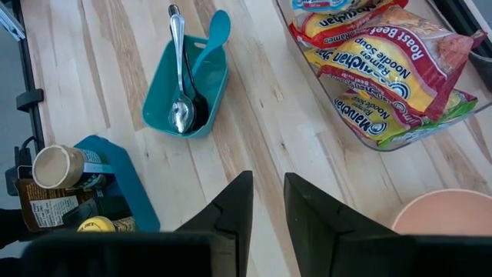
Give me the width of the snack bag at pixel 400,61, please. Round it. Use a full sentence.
Edge to edge, the snack bag at pixel 400,61 spans 11 cm.
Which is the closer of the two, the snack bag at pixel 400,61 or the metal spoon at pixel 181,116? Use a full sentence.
Of the snack bag at pixel 400,61 and the metal spoon at pixel 181,116, the shallower in depth is the snack bag.
